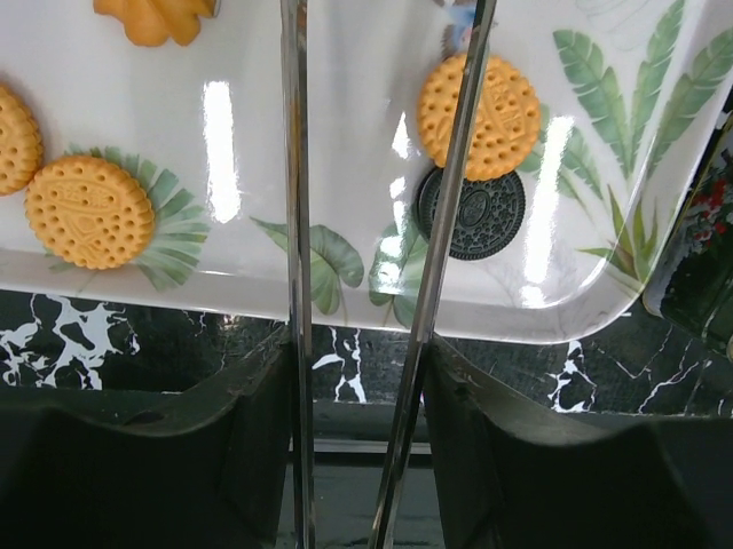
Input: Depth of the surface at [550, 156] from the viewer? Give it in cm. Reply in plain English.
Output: Looks like 19.4 cm.
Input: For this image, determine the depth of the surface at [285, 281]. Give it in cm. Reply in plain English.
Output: Its depth is about 20.7 cm.
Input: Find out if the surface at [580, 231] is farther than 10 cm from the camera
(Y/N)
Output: Y
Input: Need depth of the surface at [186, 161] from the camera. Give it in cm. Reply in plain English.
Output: The surface at [186, 161] sits about 18.3 cm away.
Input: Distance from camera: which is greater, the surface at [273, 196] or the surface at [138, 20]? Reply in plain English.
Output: The surface at [273, 196] is further away.
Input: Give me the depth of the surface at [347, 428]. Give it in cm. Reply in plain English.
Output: Roughly 26.1 cm from the viewpoint.
